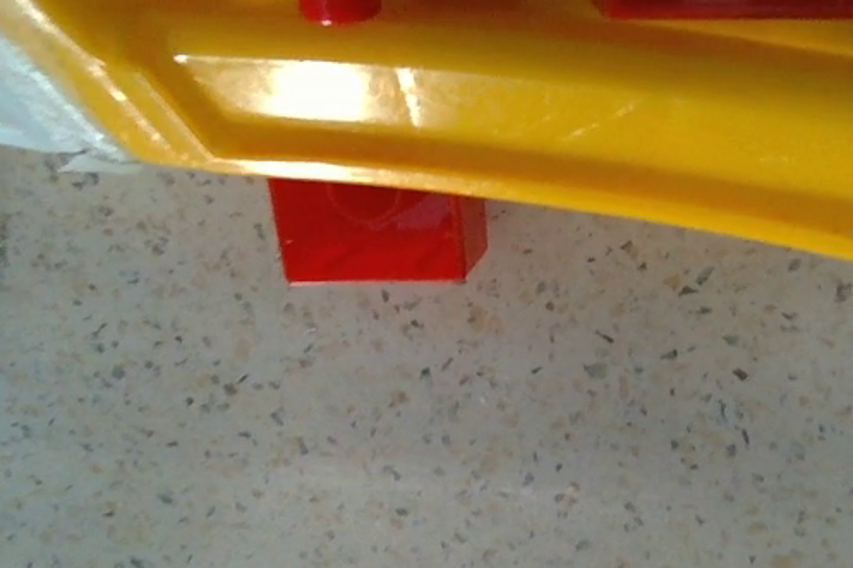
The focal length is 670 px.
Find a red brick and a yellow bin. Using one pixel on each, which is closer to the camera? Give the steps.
Red brick: at (378, 230), depth ≈ 10.6 cm
Yellow bin: at (541, 110), depth ≈ 7.7 cm
Compare the depths: 7.7 < 10.6
Closer to the camera: yellow bin
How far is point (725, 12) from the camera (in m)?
0.069
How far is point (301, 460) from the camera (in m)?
0.158
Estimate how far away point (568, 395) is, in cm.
13.8
